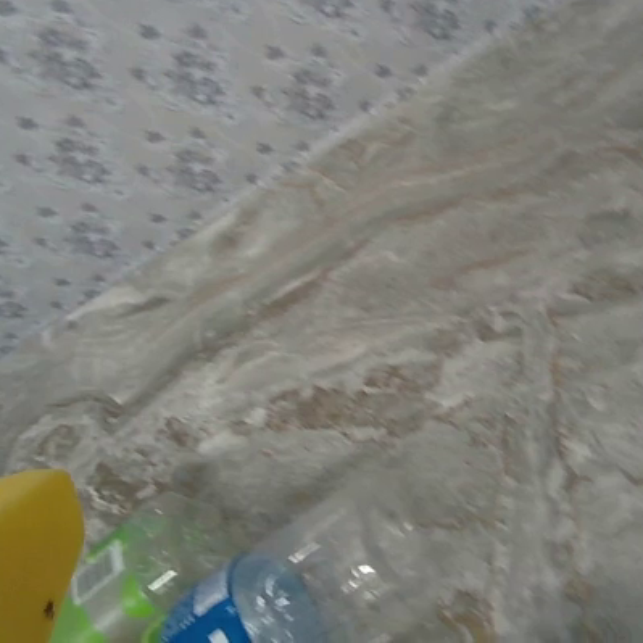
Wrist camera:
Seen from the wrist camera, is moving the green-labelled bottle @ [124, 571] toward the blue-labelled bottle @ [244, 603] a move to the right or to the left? right
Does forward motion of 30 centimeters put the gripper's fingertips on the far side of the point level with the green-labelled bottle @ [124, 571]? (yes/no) yes
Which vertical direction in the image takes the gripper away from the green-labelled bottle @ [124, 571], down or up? up
